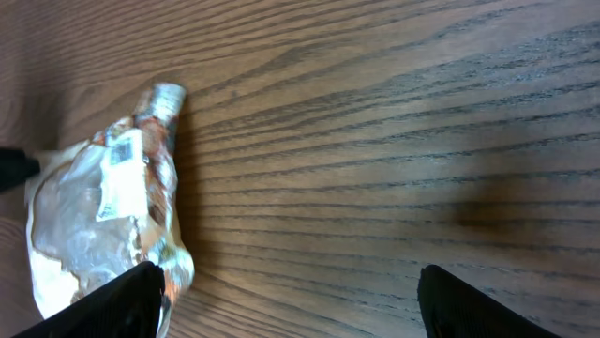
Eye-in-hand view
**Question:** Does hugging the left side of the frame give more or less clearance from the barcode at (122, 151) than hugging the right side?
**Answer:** Less

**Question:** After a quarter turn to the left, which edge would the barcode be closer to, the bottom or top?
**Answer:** Bottom

